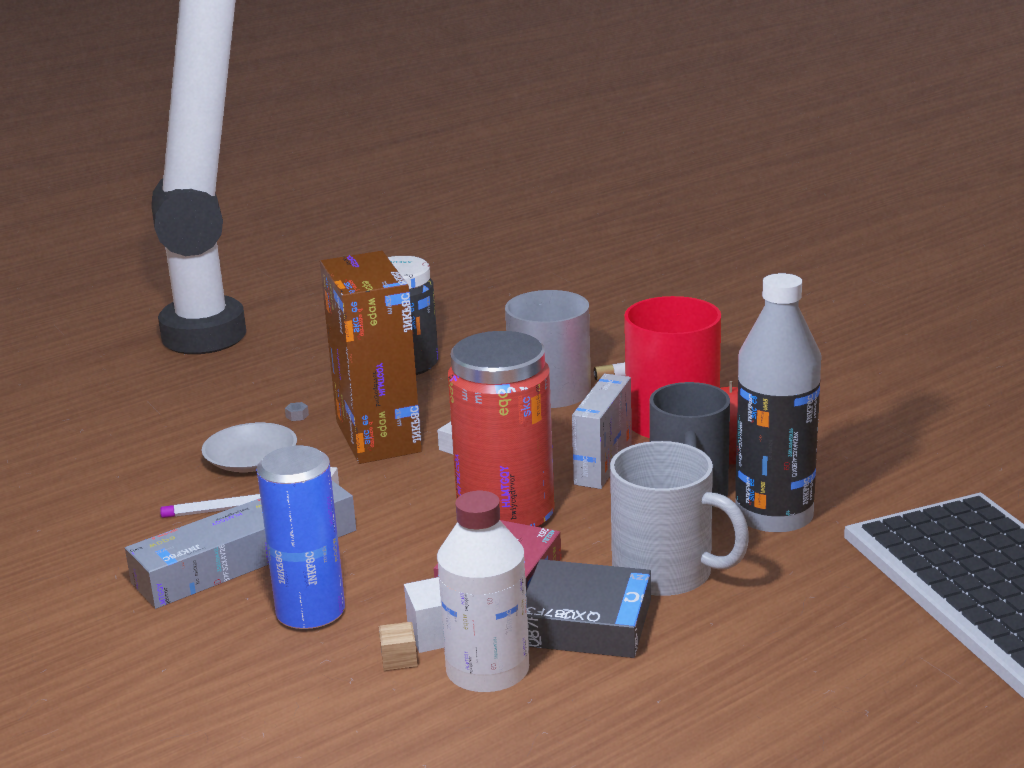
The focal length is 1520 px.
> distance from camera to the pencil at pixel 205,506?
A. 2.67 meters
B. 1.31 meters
B
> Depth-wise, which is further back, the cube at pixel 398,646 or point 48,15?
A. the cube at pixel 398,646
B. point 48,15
B
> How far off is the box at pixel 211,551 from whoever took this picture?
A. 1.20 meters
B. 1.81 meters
A
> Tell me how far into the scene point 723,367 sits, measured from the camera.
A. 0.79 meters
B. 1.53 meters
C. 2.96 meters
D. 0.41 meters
B
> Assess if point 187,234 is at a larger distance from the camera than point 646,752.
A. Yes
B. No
A
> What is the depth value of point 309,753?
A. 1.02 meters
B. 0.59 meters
A
